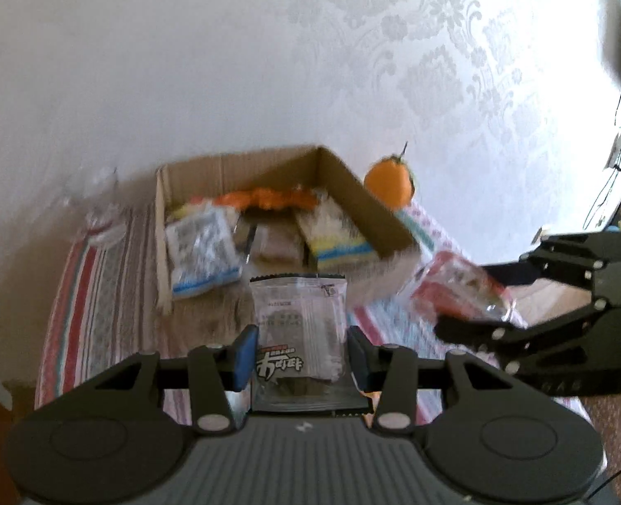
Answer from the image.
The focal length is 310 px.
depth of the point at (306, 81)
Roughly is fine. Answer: Roughly 39 centimetres.
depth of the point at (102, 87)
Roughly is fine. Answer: Roughly 28 centimetres.
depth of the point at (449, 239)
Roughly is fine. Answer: Roughly 44 centimetres.
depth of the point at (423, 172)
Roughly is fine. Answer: Roughly 57 centimetres.
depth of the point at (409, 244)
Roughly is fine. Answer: Roughly 31 centimetres.
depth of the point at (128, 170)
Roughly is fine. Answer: Roughly 37 centimetres.
